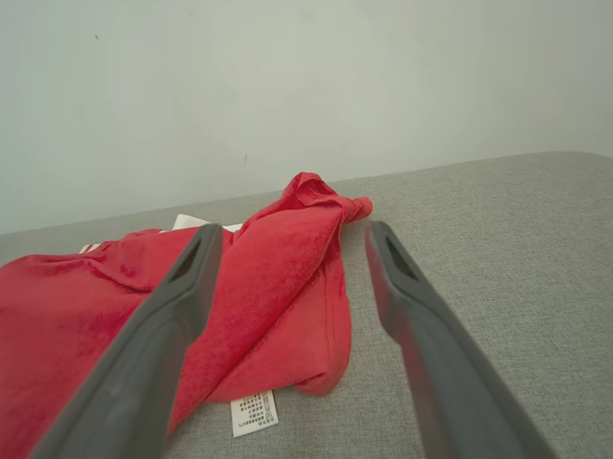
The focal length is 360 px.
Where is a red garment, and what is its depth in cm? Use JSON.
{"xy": [63, 300], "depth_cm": 26.4}
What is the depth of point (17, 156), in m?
0.68
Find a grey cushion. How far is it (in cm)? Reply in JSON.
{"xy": [603, 281], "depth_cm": 24.7}
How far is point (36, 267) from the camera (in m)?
0.30
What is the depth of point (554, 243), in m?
0.29
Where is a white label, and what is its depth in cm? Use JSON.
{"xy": [252, 408], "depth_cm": 21.0}
